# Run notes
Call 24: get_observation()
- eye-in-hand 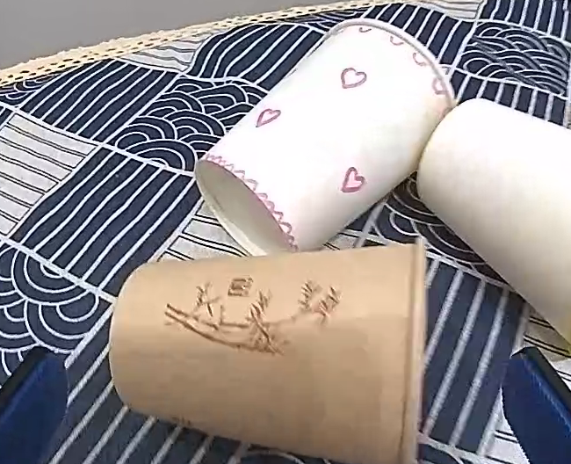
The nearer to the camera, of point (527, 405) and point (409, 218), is point (527, 405).
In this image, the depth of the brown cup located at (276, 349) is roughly 0.130 meters.
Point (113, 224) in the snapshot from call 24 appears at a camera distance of 0.237 meters.
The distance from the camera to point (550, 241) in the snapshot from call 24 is 0.160 meters.
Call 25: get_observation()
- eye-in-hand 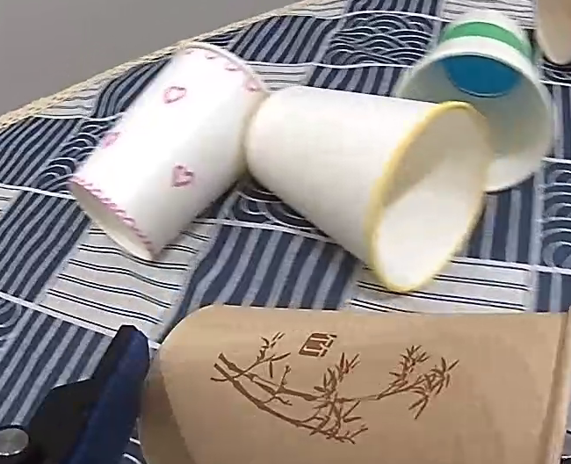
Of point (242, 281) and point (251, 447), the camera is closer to point (251, 447).
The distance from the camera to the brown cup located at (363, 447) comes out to 0.083 meters.
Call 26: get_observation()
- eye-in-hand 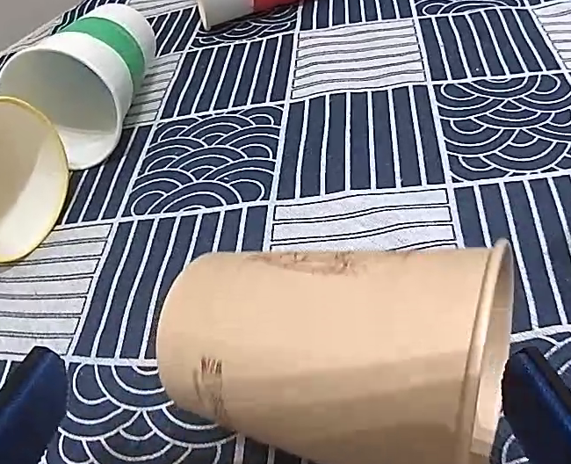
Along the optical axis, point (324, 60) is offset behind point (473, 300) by 0.192 meters.
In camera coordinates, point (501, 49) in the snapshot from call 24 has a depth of 0.324 meters.
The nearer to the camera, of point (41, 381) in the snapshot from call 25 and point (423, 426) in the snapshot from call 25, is point (423, 426) in the snapshot from call 25.
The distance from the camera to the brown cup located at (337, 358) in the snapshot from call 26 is 0.112 meters.
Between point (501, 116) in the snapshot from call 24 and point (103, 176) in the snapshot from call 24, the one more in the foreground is point (501, 116) in the snapshot from call 24.
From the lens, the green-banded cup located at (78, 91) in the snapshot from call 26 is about 0.257 meters away.
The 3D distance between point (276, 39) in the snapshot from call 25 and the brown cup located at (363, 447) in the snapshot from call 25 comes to 0.353 meters.
